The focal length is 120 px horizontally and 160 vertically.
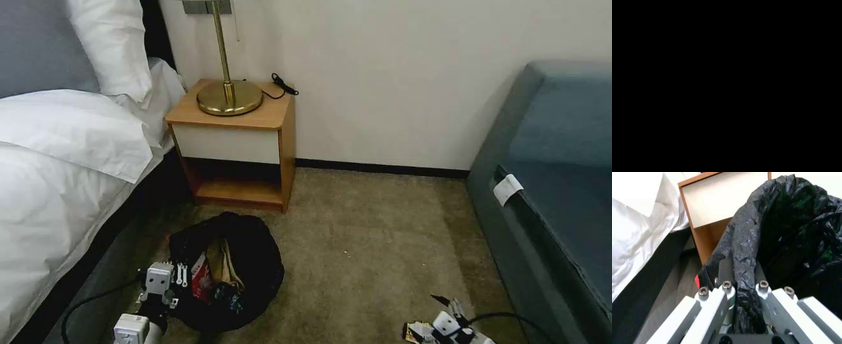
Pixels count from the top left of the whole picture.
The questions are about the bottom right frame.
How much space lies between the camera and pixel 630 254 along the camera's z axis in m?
0.278

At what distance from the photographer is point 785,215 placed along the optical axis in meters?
0.164

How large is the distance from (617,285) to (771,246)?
322 millimetres

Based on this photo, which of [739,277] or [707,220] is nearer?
[739,277]

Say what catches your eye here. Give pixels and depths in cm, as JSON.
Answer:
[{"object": "glossy black bag", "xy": [794, 229], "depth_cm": 18.1}]

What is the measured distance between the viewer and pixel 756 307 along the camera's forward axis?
0.302ft

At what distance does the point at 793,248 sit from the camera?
0.630 ft

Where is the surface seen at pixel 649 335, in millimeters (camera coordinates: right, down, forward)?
(-246, 184, 368)

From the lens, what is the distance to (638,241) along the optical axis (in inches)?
11.64

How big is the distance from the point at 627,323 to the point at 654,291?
10.7 cm

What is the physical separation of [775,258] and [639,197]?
0.962 ft

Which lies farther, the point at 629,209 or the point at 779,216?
the point at 629,209

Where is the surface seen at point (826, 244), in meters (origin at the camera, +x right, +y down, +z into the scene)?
(0.154, -0.015, 0.178)

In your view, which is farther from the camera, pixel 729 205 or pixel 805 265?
pixel 729 205

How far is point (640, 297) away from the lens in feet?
1.100

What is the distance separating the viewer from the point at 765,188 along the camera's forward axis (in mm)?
139

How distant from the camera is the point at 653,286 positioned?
15.41 inches

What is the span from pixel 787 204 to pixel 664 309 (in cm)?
52.6
